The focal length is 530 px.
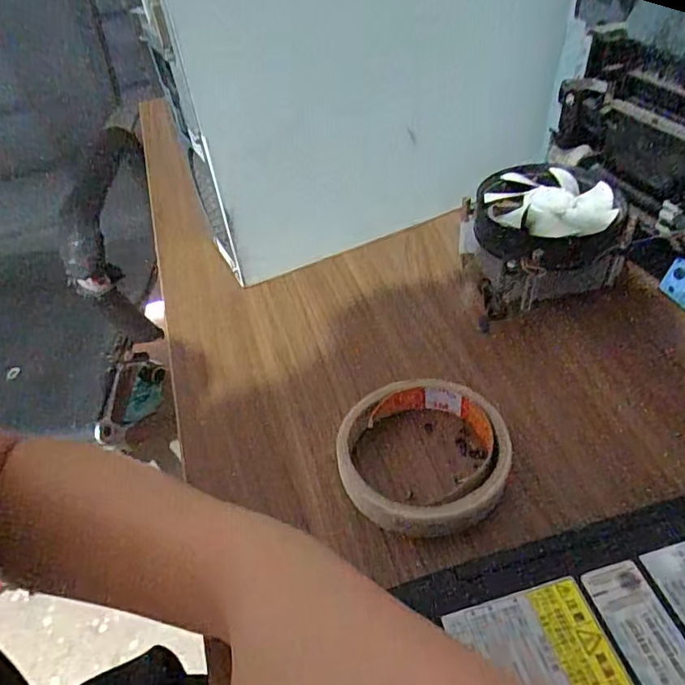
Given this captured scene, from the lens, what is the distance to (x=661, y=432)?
303 mm

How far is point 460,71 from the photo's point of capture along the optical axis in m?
0.357

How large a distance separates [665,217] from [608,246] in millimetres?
43

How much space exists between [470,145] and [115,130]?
50.7 cm

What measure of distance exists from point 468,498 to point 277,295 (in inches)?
8.47

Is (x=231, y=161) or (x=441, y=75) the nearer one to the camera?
(x=441, y=75)

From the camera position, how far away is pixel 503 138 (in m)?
0.449

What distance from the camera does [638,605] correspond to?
20.1 cm

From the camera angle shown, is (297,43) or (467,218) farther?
(467,218)

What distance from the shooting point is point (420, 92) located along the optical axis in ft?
1.193

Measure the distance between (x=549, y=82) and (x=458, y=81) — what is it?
0.309 feet

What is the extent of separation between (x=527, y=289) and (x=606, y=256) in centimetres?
5.6

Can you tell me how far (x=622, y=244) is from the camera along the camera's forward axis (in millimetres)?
341

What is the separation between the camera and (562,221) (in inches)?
13.45

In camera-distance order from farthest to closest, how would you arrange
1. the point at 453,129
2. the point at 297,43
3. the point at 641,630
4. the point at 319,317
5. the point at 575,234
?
the point at 453,129 → the point at 319,317 → the point at 575,234 → the point at 297,43 → the point at 641,630

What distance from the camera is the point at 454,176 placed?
48.1 cm

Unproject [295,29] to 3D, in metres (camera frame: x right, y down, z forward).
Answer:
(-0.019, -0.128, 0.216)

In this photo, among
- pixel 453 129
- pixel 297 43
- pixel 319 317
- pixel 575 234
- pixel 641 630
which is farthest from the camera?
pixel 453 129

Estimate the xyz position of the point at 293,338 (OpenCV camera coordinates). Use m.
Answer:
(-0.035, -0.003, 0.372)

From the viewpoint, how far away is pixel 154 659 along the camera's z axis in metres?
0.418

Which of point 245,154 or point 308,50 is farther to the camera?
point 245,154

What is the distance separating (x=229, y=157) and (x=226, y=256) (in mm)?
79

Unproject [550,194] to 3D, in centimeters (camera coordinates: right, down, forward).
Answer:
(13.8, -9.8, 35.1)
